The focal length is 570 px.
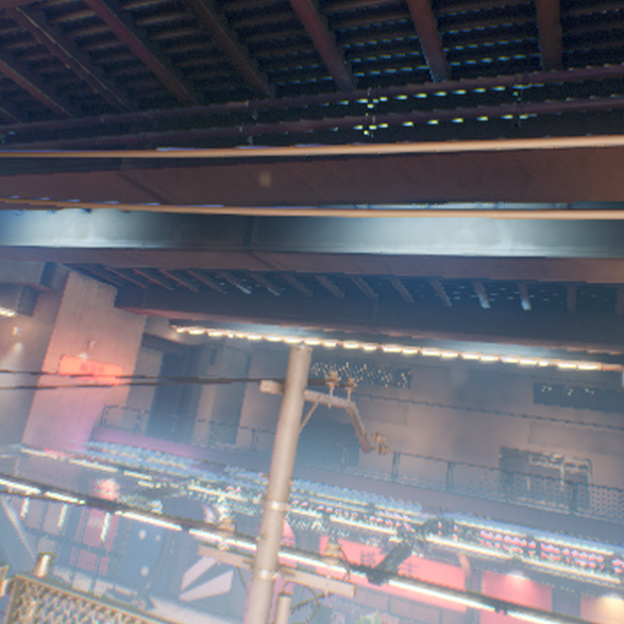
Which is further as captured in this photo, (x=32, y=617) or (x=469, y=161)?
(x=469, y=161)

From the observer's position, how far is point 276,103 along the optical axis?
10.5m

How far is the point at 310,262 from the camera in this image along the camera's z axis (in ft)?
57.0

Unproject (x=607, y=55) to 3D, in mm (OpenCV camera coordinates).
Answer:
(4672, -4059, 8335)

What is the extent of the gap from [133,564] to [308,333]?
14893 millimetres

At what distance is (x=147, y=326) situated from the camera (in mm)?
37266

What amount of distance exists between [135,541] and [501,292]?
72.5ft

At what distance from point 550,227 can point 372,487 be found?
16280mm

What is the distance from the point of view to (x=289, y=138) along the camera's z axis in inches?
419

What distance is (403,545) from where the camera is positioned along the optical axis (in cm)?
1324

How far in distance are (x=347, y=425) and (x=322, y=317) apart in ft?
82.0

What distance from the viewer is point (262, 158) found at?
10.8 meters

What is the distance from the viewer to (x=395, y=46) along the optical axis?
30.2 ft

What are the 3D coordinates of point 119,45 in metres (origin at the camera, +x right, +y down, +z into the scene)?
(-3.63, -5.08, 10.56)

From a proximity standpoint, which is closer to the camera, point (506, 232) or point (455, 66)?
point (455, 66)

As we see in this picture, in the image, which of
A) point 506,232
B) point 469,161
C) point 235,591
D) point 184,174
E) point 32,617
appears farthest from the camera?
point 235,591

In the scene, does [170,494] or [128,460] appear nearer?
[170,494]

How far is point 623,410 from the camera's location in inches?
1611

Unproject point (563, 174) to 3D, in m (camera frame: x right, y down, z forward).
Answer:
(4.26, -2.35, 9.15)

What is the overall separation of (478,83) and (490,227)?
5.83m

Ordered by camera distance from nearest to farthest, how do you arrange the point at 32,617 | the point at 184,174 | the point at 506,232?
the point at 32,617, the point at 184,174, the point at 506,232

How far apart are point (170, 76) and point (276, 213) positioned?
9287 millimetres

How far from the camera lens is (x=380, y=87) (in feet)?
32.9
